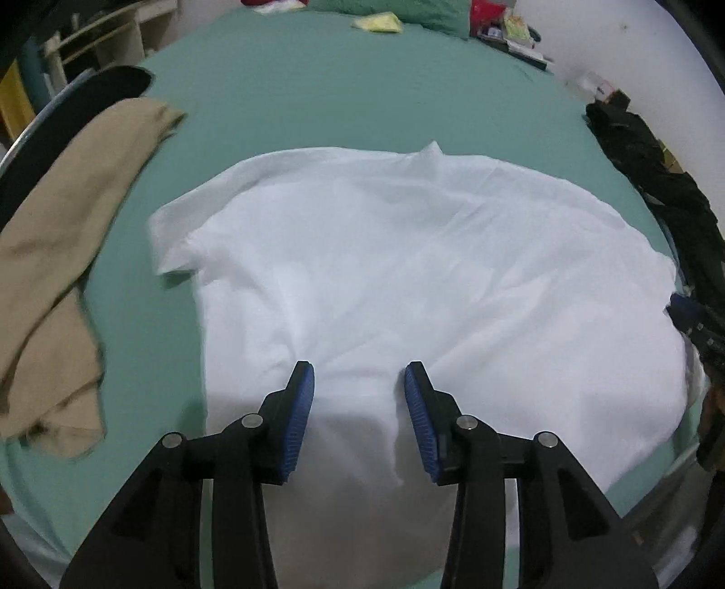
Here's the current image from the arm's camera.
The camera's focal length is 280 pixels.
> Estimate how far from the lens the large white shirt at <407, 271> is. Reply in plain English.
Somewhere near 5.6 inches.
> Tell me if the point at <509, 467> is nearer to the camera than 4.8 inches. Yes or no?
Yes
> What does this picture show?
A two-fingered black gripper is positioned over a white piece of fabric lying on a green surface.
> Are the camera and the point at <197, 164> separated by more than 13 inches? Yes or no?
No
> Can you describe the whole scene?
A white cloth or garment is spread over a green, bed-like surface, with the two dark fingers of a gripper in the foreground. Tan fabric lies on the left and dark fabric on the right. Several small items, including something yellow and something red, sit near the far edge.
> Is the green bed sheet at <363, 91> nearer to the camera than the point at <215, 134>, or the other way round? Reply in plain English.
It looks like the point at <215, 134> is nearer.
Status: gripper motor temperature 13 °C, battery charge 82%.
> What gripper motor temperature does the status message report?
The reported gripper motor temperature is 13 °C.
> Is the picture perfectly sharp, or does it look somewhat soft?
It looks somewhat soft, with some blur toward the edges.
